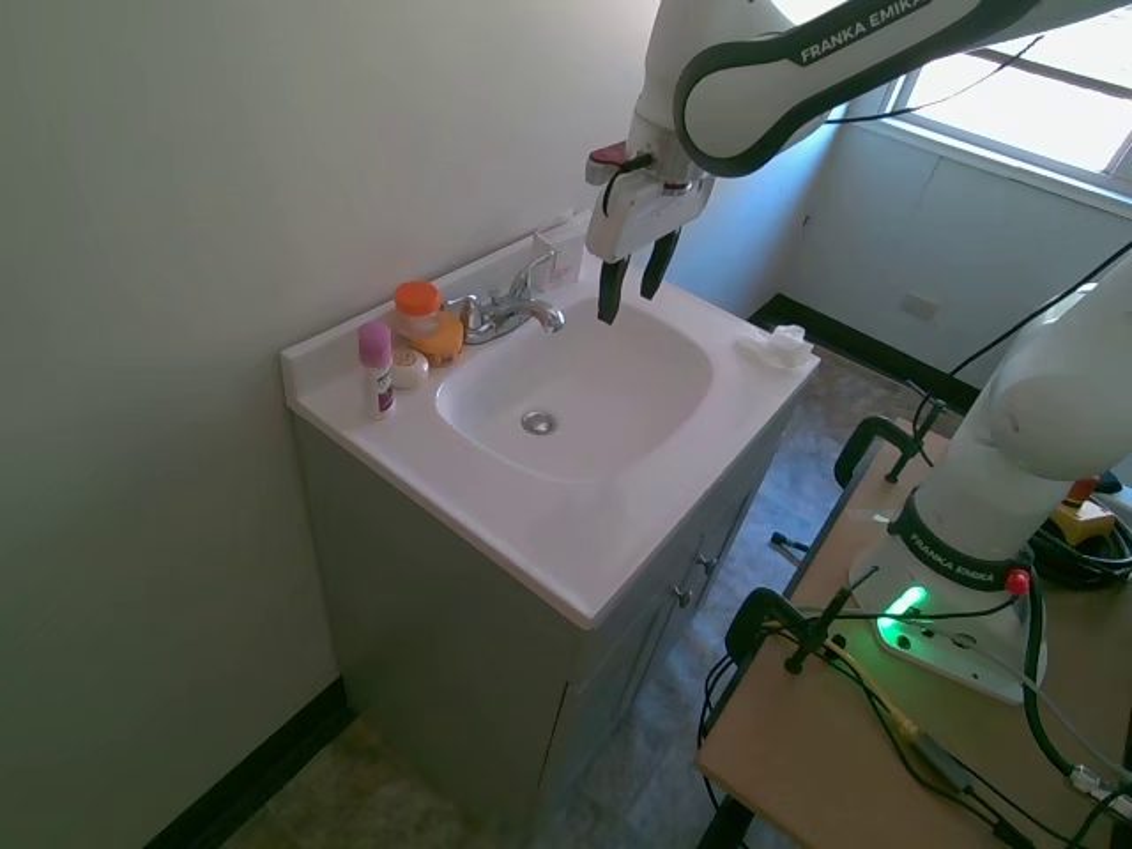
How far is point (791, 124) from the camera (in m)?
0.533
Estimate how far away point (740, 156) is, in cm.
55.7
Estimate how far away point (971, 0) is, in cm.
45.6
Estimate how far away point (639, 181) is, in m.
0.685
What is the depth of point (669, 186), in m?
0.711
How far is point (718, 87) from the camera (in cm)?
53.7
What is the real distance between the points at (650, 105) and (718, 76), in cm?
13.8
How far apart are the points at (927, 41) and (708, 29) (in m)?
0.197
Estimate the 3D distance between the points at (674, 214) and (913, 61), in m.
0.306
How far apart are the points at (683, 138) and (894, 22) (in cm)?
16.8
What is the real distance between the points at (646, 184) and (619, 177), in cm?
3.5
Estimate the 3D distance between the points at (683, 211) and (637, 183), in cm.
11.4
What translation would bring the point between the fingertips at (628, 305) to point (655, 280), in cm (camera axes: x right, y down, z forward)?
3.3, -3.1, 0.8
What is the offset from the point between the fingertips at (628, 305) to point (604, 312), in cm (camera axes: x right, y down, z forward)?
-3.1, 1.4, -3.6
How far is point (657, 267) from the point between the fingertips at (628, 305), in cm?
5.5
